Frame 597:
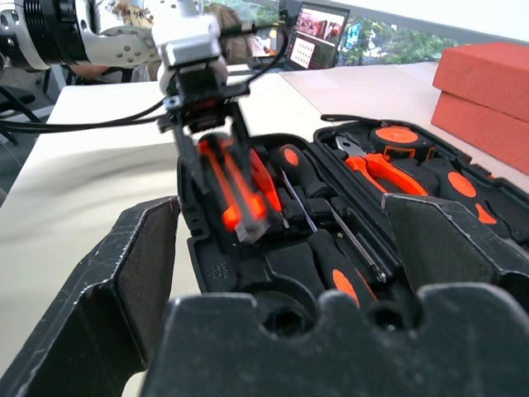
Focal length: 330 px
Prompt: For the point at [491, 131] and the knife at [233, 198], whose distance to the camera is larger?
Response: The point at [491, 131]

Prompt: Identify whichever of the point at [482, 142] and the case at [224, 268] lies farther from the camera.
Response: The point at [482, 142]

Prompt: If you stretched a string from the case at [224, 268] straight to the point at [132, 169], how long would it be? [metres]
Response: 0.198 m

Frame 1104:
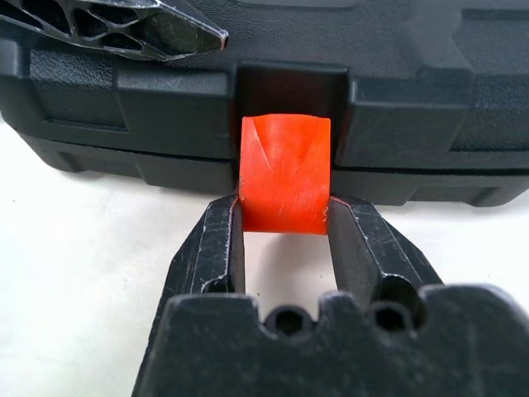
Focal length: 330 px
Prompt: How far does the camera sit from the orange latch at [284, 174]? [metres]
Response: 0.100 m

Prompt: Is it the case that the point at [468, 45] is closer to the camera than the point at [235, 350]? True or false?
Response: False

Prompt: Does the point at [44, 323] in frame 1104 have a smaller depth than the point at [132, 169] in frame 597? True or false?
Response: True

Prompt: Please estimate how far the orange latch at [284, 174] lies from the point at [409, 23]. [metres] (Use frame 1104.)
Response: 0.067 m

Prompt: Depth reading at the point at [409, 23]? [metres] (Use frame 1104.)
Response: 0.108 m

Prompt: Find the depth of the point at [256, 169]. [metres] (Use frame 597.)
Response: 0.289 m

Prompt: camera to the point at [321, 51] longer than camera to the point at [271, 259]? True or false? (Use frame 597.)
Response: True

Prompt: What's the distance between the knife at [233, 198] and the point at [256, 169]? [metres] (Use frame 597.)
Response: 0.059 m

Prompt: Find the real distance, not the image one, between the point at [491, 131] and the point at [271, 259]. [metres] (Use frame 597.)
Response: 0.328 m

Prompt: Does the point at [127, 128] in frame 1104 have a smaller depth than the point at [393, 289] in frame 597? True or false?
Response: True

